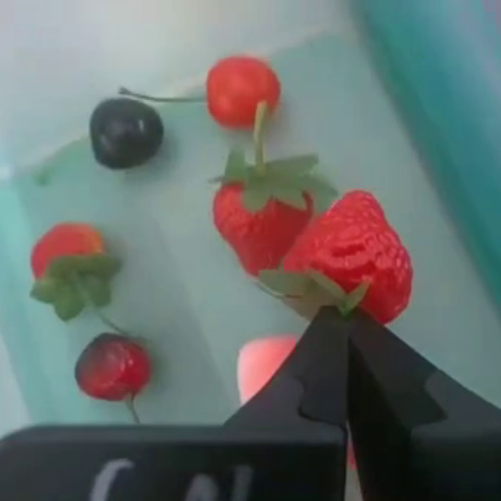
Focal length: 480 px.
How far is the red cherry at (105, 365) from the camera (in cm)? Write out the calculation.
Physical size ≈ 2.4 cm
Edges: (81, 353), (144, 384)
Apparent size = sqrt((144 - 81)^2 + (384 - 353)^2) = 70 px
Distance from the camera = focal length * physical size / apparent size = 480 * 2.4 / 70 = 16.5 cm
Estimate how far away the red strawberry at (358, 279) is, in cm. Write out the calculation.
Physical size ≈ 3.0 cm
Edges: (307, 227), (396, 317)
Apparent size = sqrt((396 - 307)^2 + (317 - 227)^2) = 127 px
Distance from the camera = focal length * physical size / apparent size = 480 * 3.0 / 127 = 11.3 cm
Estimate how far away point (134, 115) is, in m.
0.17
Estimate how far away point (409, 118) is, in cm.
16.7
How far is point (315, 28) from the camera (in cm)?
18.1
